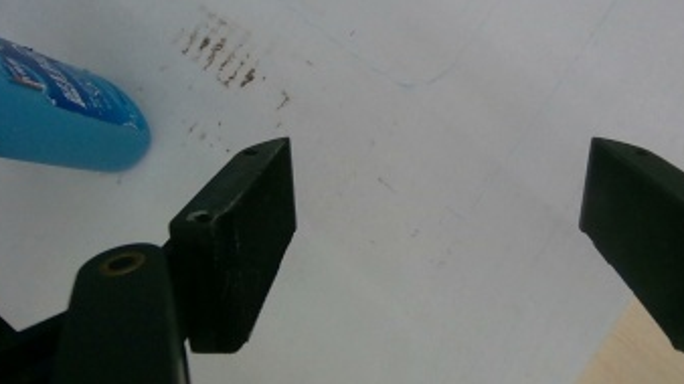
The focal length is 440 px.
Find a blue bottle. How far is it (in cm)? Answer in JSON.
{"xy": [53, 116], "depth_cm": 23.4}
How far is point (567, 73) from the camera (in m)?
0.325
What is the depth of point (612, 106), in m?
0.320
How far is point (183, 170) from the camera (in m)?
0.321
